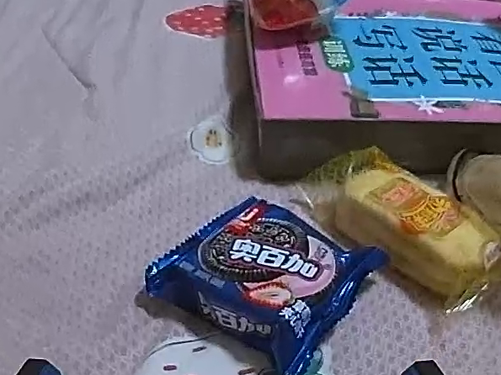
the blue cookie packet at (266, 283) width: 67 millimetres
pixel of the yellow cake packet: (413, 224)
